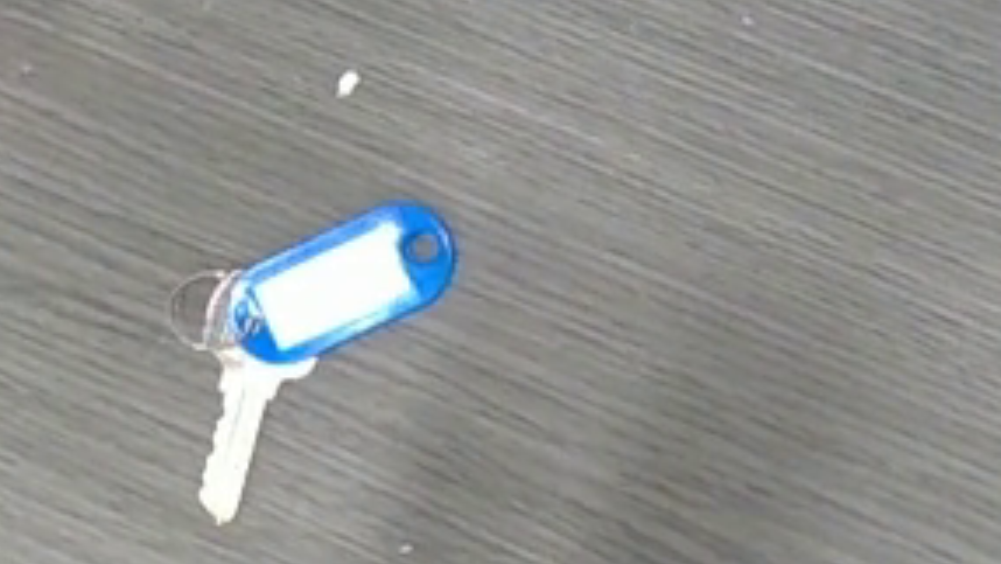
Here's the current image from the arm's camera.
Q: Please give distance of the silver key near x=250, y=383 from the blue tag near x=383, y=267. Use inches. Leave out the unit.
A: 1.5
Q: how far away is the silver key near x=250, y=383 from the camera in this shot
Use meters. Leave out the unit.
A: 0.287
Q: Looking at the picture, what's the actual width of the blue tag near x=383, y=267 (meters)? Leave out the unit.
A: 0.023
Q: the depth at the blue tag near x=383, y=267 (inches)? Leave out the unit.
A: 11.0
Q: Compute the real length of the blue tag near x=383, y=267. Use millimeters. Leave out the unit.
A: 49
